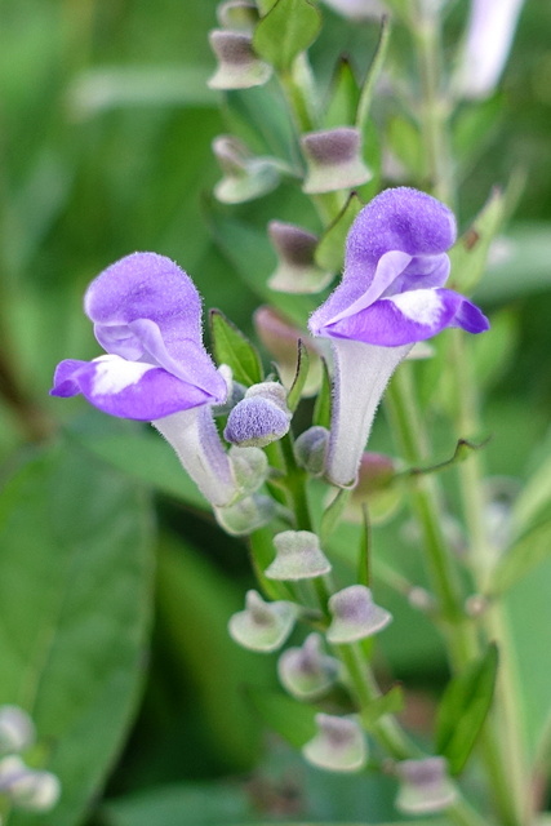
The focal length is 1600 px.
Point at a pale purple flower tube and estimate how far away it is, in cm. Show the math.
Pixel: (385, 309)
Edge pixels: (333, 482), (423, 192)
Apparent size = sqrt((423 - 333)^2 + (482 - 192)^2) = 304 px
Physical size ≈ 2.0 cm
Distance from the camera = focal length * physical size / apparent size = 1600 * 2.0 / 304 = 10.5 cm
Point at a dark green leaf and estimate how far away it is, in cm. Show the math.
Pixel: (466, 710)
Edge pixels: (449, 769), (490, 644)
Apparent size = sqrt((490 - 449)^2 + (769 - 644)^2) = 132 px
Physical size ≈ 1.1 cm
Distance from the camera = focal length * physical size / apparent size = 1600 * 1.1 / 132 = 13.3 cm
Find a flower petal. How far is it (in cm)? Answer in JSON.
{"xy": [410, 318], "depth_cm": 10.1}
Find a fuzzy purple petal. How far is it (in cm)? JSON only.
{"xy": [127, 387], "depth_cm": 10.0}
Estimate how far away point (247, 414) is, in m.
0.104
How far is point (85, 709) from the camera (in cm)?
15.1
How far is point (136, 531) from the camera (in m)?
0.150
